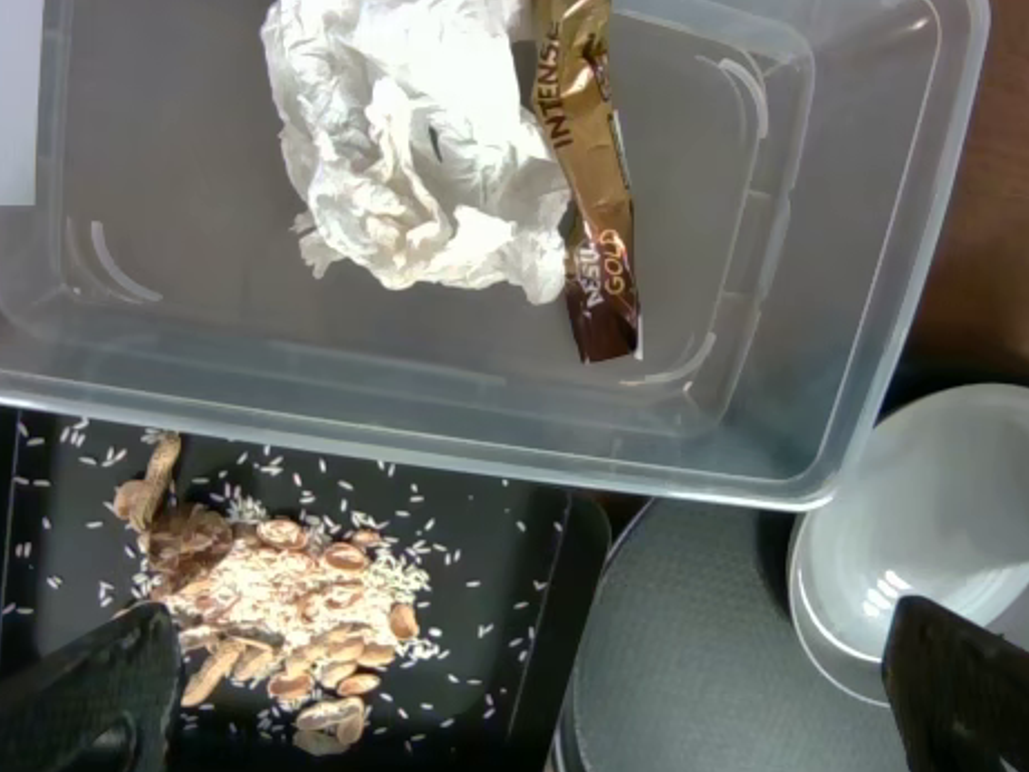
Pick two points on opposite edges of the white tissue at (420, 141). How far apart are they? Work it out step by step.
Actual size ≈ 10.0 cm
Opposite edges: (282, 141), (543, 141)
Size in pixels = 543 - 282 = 261 px
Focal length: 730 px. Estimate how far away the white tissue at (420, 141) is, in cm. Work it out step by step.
Distance = focal length × actual size / size in pixels = 730 × 10.0 / 261 = 28.0 cm
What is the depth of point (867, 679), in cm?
40.6
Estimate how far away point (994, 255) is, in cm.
36.5
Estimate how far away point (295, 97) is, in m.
0.27
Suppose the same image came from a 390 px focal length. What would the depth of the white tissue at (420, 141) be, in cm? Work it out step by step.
Distance = focal length × actual size / size in pixels = 390 × 10.0 / 261 = 14.9 cm
